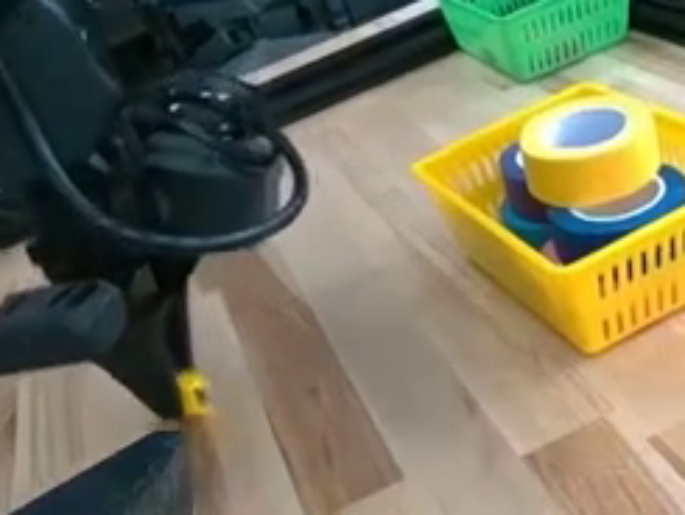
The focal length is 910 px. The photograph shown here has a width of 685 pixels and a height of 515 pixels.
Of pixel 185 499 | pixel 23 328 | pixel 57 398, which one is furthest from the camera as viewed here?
pixel 57 398

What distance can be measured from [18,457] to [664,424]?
1.073ft

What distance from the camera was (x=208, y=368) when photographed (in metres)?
0.490

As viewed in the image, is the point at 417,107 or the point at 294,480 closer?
the point at 294,480

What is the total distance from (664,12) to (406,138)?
0.212m

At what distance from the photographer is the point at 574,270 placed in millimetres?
357

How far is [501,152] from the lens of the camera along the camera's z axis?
1.543 ft

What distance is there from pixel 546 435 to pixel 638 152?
0.128 metres

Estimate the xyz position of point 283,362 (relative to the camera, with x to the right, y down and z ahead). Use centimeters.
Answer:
(-3.0, 5.5, 46.9)

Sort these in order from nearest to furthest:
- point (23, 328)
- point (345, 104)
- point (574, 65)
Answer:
point (23, 328), point (574, 65), point (345, 104)

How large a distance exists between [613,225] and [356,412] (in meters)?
0.141

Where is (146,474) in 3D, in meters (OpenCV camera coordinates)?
(-0.020, 0.022, 0.091)

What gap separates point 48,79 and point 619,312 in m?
0.240

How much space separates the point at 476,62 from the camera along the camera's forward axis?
750 millimetres

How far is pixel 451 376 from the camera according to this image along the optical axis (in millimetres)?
414

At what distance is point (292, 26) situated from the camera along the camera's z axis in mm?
3643

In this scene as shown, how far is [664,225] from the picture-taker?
1.187 ft

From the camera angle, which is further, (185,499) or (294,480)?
(294,480)

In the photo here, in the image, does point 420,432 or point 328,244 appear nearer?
point 420,432

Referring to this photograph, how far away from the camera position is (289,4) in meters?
3.615

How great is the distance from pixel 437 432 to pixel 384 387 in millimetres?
46

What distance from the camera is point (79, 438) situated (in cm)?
47.4

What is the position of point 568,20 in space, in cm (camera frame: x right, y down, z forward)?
(16.4, -17.0, 65.9)
